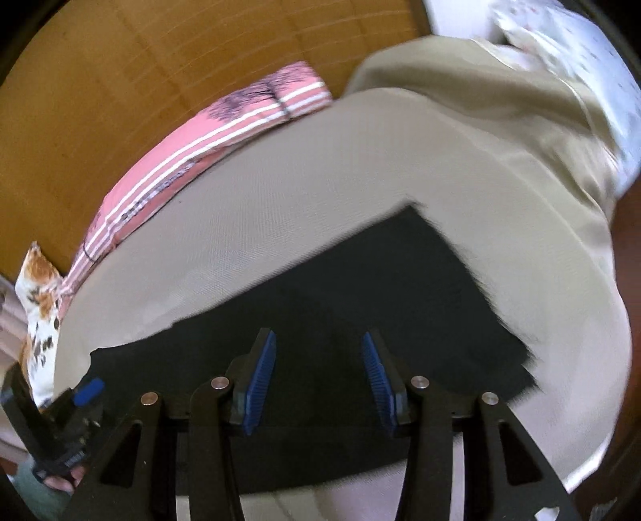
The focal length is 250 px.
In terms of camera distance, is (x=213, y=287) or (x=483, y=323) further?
(x=213, y=287)

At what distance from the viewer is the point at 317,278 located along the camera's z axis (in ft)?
0.679

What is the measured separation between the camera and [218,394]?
0.228ft

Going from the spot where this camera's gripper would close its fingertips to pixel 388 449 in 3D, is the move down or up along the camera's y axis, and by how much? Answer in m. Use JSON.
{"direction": "down", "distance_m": 0.076}

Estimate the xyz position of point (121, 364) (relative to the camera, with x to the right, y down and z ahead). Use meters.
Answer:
(-0.284, 0.133, 0.252)

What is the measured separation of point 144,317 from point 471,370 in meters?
0.378

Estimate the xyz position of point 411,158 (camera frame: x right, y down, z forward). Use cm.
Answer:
(10.6, -13.1, 25.0)

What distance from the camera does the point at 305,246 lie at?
23.7 centimetres

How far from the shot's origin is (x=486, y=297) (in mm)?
149

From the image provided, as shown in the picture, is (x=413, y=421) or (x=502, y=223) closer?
(x=413, y=421)

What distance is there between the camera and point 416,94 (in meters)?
0.358

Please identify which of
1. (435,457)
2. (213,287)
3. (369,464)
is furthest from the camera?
(213,287)

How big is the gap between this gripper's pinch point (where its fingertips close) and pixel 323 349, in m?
0.050

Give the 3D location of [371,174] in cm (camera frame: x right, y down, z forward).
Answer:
(5.8, -10.8, 25.6)

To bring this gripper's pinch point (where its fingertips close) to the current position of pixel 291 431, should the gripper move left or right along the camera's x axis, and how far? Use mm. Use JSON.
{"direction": "left", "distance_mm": 21}

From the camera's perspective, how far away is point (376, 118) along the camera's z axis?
1.039ft

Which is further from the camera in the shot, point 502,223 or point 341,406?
point 502,223

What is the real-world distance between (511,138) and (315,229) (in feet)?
1.298

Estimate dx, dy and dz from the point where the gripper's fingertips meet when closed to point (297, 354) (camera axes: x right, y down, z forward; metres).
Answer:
(-0.018, 0.026, 0.051)

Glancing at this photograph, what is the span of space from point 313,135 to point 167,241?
28.8 cm

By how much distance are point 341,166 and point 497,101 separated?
1.167 feet

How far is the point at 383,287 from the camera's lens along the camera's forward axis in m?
0.181

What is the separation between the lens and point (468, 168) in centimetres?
21.5

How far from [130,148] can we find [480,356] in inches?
29.64

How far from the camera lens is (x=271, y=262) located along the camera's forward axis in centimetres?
24.3

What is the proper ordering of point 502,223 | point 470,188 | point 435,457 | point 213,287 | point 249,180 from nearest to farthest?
point 435,457 < point 502,223 < point 470,188 < point 213,287 < point 249,180
